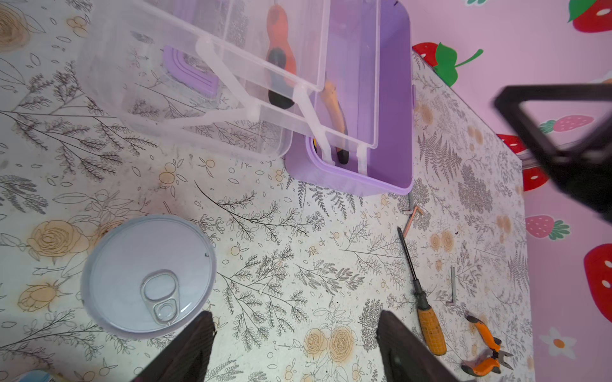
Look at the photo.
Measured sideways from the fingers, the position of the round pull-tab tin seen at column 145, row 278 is 9.8 centimeters left.
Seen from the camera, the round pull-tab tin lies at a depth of 14.1 centimeters.
